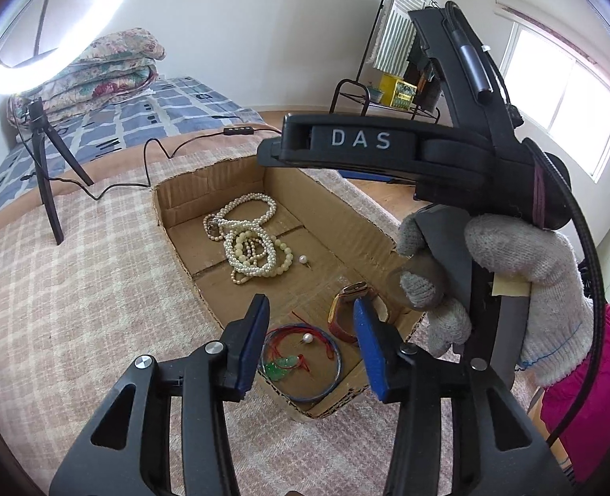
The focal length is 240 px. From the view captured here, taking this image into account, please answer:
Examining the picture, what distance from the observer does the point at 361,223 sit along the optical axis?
254mm

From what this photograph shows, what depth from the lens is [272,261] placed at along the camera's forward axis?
0.797 ft

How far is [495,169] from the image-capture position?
0.202 ft

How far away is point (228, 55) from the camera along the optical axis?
44.99 inches

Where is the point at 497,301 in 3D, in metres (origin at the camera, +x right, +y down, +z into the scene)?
(0.093, 0.027, 0.089)

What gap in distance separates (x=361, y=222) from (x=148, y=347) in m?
0.243

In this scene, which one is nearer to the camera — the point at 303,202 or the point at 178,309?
the point at 178,309

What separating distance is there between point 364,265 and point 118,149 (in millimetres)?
557

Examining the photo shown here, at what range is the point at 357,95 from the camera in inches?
67.60

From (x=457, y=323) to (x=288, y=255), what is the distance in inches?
7.64

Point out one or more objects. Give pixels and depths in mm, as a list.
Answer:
- cardboard box (372,231): 248 mm

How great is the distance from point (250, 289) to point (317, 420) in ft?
0.450

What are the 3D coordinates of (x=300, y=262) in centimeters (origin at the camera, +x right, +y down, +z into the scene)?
(-0.5, 1.6, 26.8)

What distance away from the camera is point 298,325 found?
210mm

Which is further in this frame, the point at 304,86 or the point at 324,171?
the point at 304,86

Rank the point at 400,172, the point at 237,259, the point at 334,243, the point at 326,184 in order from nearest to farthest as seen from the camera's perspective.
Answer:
the point at 400,172, the point at 237,259, the point at 334,243, the point at 326,184

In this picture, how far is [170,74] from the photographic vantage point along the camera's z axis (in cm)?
102.0

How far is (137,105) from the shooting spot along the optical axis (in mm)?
619
